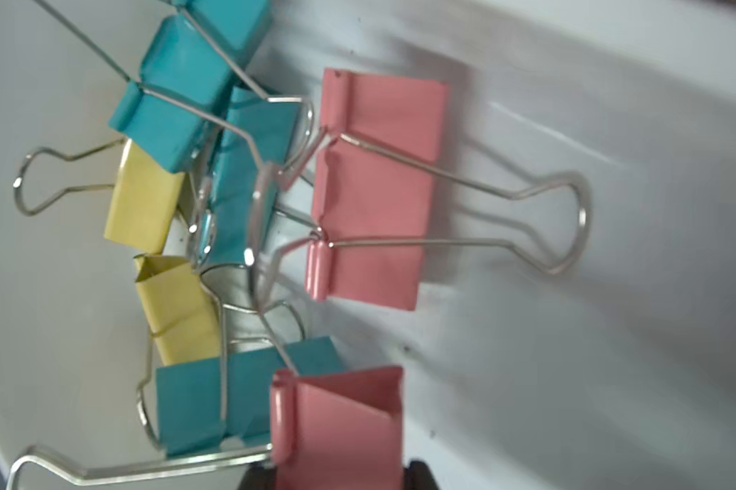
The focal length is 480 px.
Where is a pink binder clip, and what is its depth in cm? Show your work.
Position in the image: (382, 118)
Edge pixels: (416, 301), (421, 80)
Span in the image = √((421 − 416)² + (301 − 80)²) = 221 px
Physical span ≈ 4.7 cm
Distance = focal length × physical span ÷ span in the image = 480 × 4.7 ÷ 221 = 10.2 cm
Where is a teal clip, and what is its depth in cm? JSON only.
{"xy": [192, 428], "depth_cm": 12.6}
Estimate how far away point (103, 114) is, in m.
0.148
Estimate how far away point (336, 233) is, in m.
0.114
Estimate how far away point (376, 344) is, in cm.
13.7
